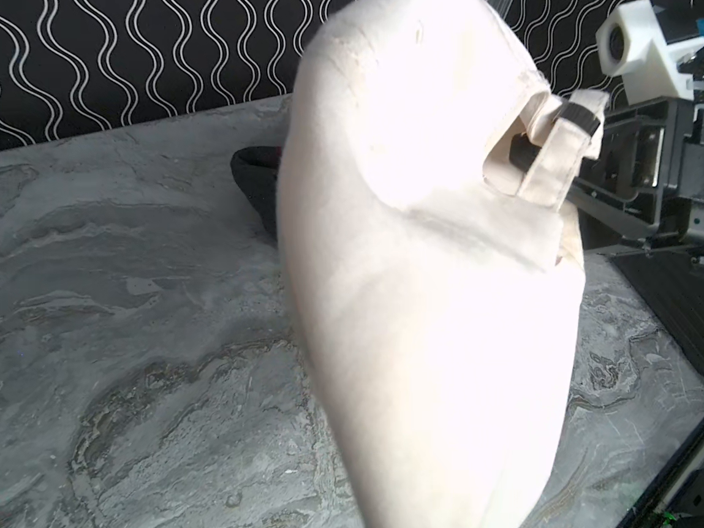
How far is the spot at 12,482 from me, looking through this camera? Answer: Roughly 39.3 centimetres
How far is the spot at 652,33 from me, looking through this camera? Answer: Roughly 22.6 centimetres
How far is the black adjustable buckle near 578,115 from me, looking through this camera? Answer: Roughly 17.5 centimetres
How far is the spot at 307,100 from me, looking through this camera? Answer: Roughly 11.9 centimetres
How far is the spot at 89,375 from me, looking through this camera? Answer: Roughly 43.9 centimetres
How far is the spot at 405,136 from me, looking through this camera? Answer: Roughly 15.1 centimetres
